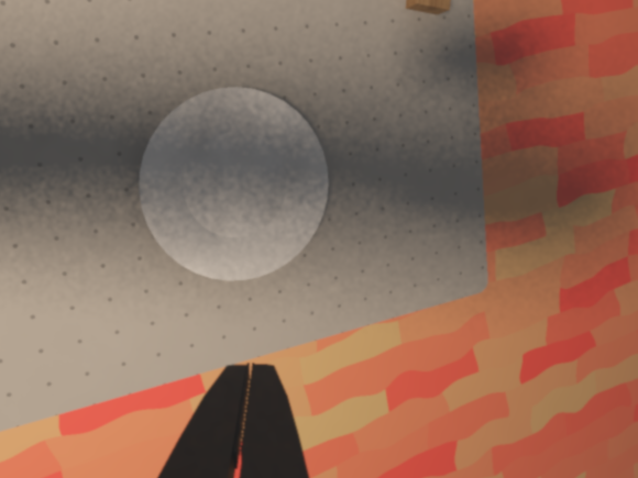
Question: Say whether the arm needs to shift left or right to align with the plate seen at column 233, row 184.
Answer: left

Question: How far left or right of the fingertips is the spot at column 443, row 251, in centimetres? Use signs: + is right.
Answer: 16.3

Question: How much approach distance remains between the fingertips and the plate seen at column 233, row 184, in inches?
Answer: 10.3

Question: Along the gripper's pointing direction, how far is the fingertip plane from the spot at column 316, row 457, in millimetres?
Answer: 268

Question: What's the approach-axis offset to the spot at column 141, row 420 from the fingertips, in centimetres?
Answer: 22.2

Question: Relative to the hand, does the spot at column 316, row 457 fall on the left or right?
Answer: right

